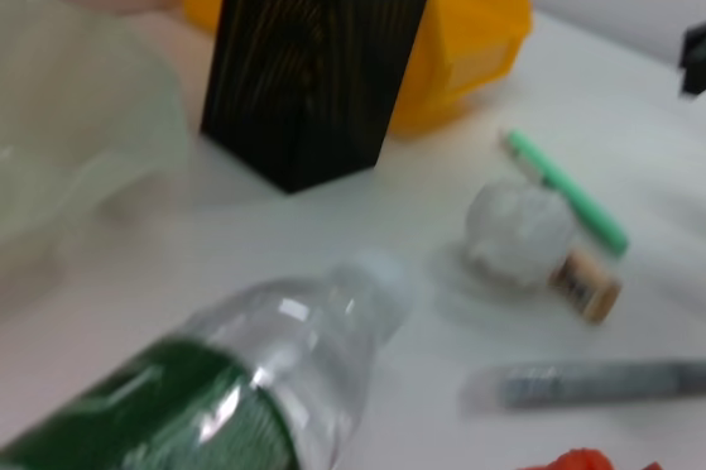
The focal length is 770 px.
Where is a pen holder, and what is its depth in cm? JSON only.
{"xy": [321, 14], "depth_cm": 34.1}
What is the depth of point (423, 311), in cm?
33.7
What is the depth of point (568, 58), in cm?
75.3
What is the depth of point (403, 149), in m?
0.47
